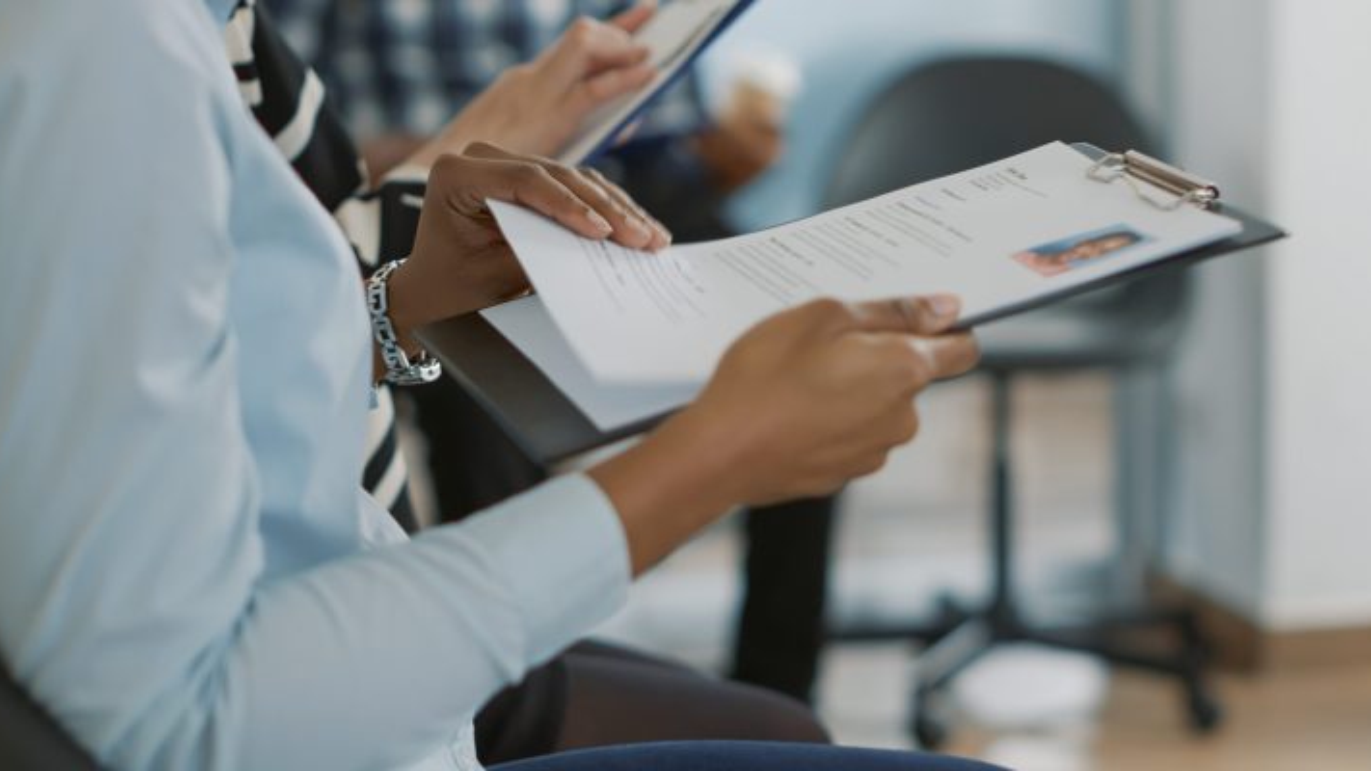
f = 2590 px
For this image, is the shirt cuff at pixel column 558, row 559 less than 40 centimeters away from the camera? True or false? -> False
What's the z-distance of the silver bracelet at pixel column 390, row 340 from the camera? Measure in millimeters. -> I'd estimate 1180 millimeters.
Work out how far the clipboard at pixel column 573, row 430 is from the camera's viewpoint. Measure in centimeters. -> The depth is 89.2 centimeters.
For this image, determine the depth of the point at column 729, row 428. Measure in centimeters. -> Roughly 88.7 centimeters.
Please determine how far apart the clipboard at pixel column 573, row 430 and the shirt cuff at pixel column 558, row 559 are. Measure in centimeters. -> About 4.6 centimeters, straight-line.
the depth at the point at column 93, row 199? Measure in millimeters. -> Around 804 millimeters.
